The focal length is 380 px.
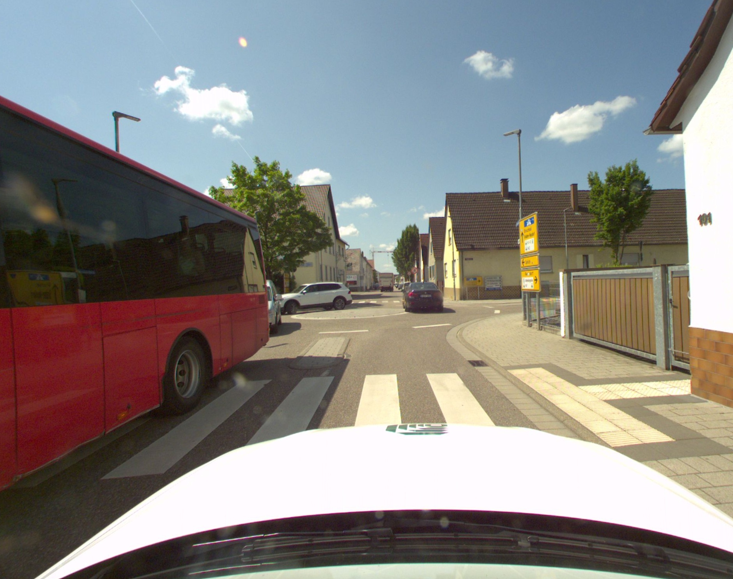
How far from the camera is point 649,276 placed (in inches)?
224

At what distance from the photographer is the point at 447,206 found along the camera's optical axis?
106 feet

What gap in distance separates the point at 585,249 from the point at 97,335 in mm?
30623

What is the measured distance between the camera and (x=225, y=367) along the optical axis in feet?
19.9

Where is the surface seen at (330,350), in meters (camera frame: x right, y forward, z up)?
(-0.71, 8.52, -1.33)

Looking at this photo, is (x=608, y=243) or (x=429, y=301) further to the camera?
(x=608, y=243)

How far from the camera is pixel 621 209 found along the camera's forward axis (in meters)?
22.7

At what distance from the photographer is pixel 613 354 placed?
21.8 ft

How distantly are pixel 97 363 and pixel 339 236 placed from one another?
1953 inches

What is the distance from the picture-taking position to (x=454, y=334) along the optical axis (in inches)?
423

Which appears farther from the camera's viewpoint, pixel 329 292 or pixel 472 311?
pixel 329 292

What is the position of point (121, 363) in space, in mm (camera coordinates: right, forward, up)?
(-2252, 3867, -680)

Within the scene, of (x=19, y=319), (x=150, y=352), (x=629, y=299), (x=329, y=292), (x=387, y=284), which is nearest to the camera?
(x=19, y=319)

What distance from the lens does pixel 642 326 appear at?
5998 mm

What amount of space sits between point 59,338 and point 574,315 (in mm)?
8946

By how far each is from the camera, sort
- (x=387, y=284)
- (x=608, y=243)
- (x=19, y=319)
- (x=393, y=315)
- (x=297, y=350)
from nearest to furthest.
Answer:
(x=19, y=319) → (x=297, y=350) → (x=393, y=315) → (x=608, y=243) → (x=387, y=284)

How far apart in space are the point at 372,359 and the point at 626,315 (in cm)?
485

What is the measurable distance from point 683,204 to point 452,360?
4409 millimetres

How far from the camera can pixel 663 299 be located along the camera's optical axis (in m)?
5.39

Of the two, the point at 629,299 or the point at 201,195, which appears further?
the point at 629,299

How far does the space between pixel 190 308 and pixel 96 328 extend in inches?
62.2

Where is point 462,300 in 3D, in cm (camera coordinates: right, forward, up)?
(732, 2744, -78)

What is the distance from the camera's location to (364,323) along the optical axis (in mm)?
14410
